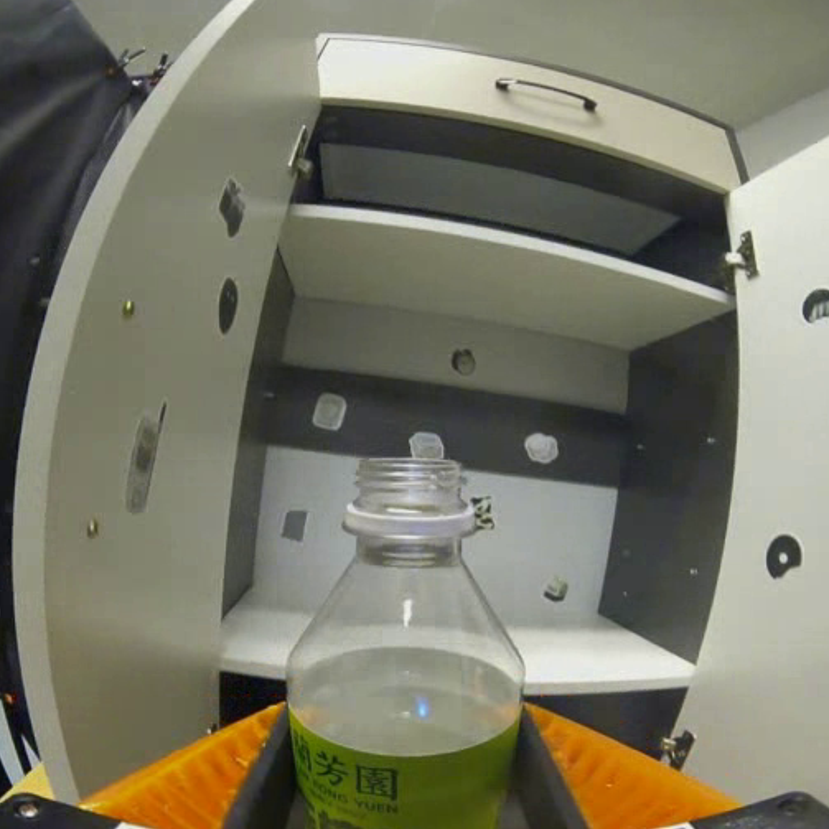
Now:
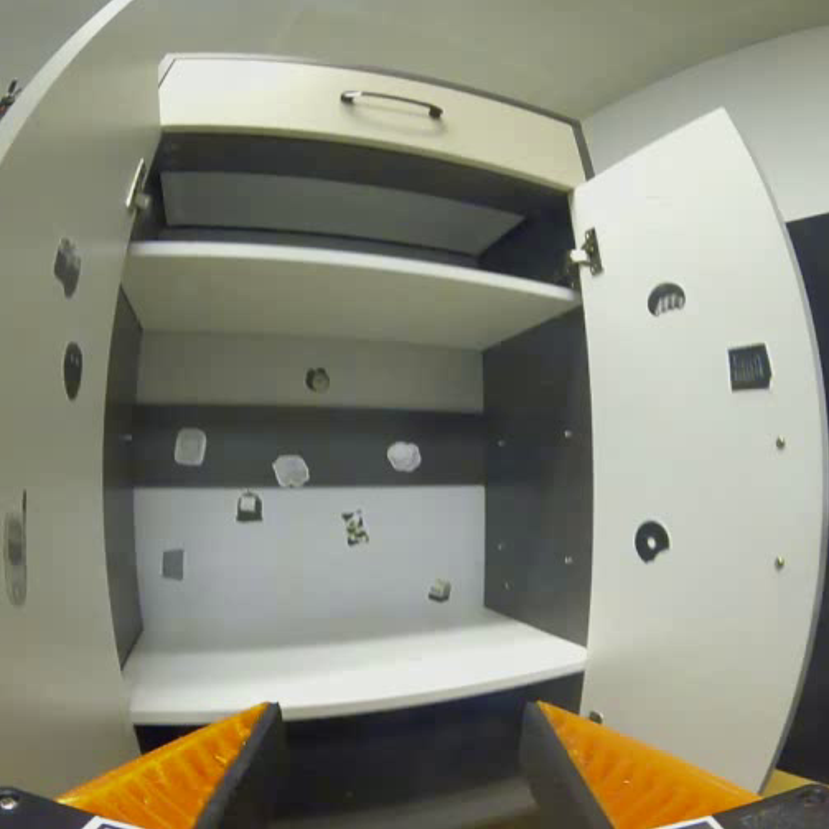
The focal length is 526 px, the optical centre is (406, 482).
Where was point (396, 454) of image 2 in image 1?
[533, 444]
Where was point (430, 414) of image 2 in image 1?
[572, 409]
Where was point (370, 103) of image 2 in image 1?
[525, 91]
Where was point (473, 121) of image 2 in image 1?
[628, 116]
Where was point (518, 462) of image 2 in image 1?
[653, 470]
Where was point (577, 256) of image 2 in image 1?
[732, 258]
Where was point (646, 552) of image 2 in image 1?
[776, 568]
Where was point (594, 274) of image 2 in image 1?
[748, 277]
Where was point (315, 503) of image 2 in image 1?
[446, 484]
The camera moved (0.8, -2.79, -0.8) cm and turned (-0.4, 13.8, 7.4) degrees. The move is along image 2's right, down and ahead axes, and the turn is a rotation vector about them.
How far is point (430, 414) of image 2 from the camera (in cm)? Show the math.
Match in image 1: (572, 409)
Lens distortion: too large to triangulate
Estimated depth ≈ 73.3 cm
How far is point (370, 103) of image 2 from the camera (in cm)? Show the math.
Match in image 1: (525, 91)
Lens distortion: too large to triangulate
Estimated depth ≈ 41.3 cm
